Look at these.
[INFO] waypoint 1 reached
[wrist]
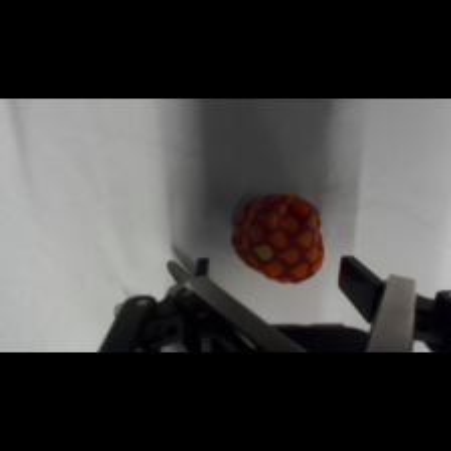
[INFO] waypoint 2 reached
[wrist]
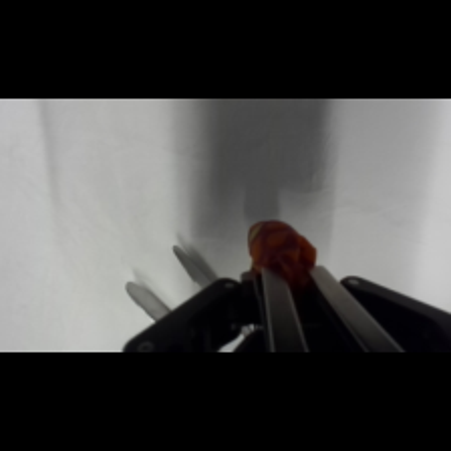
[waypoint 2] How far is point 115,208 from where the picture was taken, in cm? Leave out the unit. 23.8
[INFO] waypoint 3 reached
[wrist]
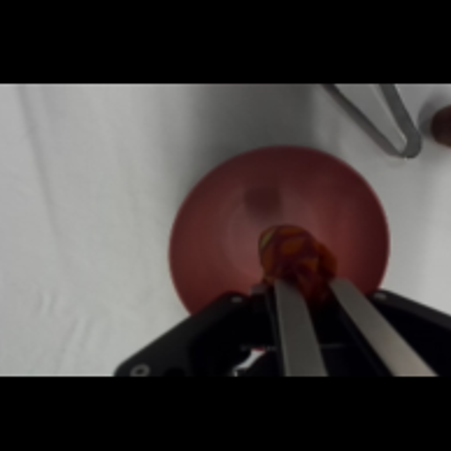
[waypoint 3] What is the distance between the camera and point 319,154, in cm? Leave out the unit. 20.0
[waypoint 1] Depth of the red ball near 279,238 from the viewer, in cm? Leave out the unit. 15.6
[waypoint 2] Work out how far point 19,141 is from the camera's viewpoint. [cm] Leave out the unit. 22.6
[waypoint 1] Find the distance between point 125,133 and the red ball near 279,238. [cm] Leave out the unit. 14.1
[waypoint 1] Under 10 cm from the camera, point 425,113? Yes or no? no
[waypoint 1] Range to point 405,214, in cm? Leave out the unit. 20.6
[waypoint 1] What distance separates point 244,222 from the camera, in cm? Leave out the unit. 17.5
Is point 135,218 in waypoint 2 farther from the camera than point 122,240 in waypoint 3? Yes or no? no
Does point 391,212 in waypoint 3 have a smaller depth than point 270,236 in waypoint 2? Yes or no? no
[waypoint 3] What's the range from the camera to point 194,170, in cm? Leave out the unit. 26.4
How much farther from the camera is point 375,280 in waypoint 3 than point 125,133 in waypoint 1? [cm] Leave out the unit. 4.2
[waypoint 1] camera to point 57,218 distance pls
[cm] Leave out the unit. 20.2
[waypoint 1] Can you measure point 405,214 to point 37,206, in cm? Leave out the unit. 30.7
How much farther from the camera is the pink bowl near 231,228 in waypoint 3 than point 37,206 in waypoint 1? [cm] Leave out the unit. 7.5
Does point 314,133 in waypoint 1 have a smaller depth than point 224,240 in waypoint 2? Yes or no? yes
